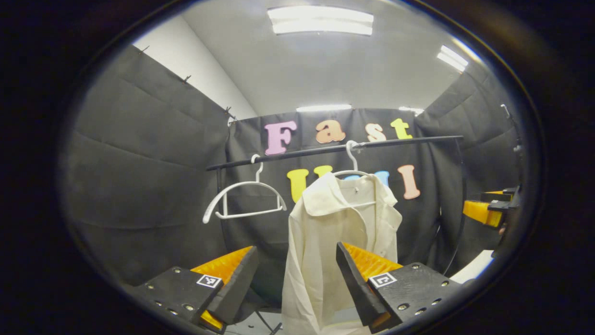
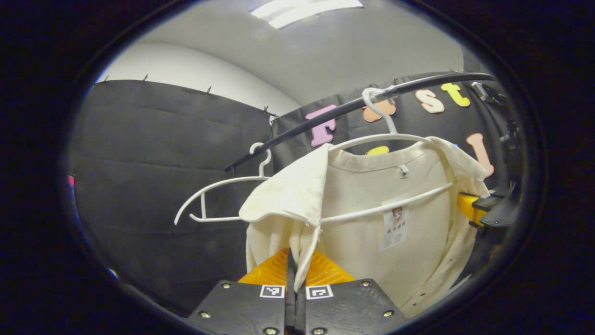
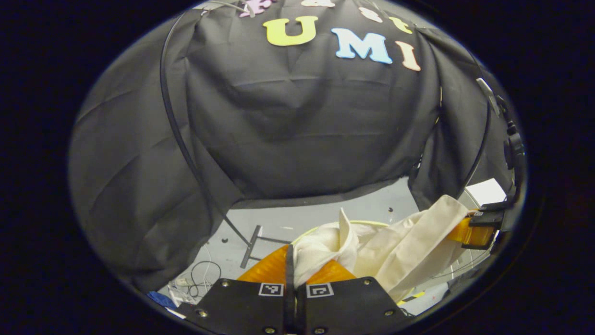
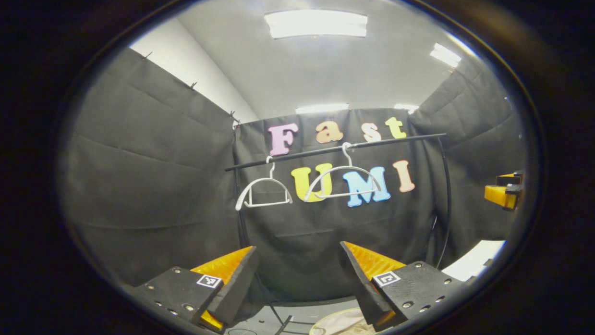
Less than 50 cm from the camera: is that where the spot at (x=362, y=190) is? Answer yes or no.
No
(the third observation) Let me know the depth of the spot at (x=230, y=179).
About 102.1 cm
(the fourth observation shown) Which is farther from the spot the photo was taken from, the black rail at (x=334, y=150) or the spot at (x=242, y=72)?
The spot at (x=242, y=72)
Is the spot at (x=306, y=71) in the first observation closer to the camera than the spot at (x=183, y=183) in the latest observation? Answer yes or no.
No
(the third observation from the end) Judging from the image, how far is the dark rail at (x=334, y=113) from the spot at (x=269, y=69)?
About 224.2 cm
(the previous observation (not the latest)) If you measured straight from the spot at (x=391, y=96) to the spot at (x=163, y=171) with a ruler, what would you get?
About 123.8 cm
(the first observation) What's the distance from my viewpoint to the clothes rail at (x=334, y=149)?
About 42.5 cm
